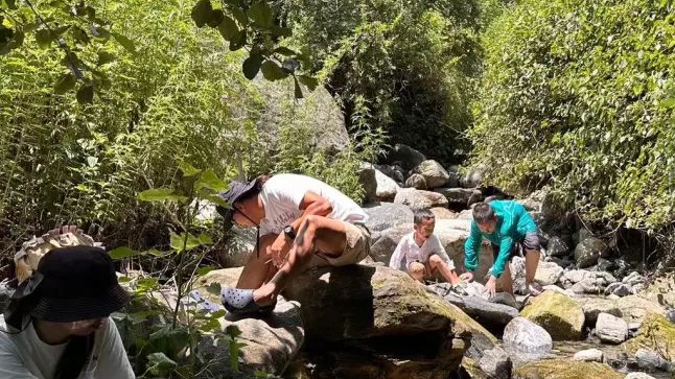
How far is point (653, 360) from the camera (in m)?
7.504
